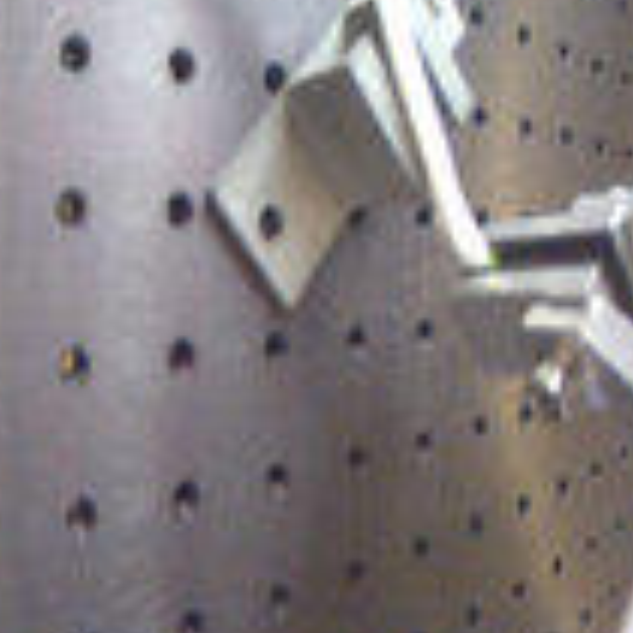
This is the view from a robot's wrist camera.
Range to the spot at pixel column 214, row 129? No need to be exact.

Approx. 14 cm.

How far into the scene is the spot at pixel column 129, row 9, counting from the camera? No need to be exact.

Approx. 13 cm.

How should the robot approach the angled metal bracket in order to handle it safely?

Slowly, avoiding its edges and corners.

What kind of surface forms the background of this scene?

The background is a grey metal surface with a regular grid of holes.

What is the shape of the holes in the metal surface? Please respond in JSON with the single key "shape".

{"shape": "round"}

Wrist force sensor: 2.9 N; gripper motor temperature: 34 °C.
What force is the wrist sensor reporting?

2.9 N

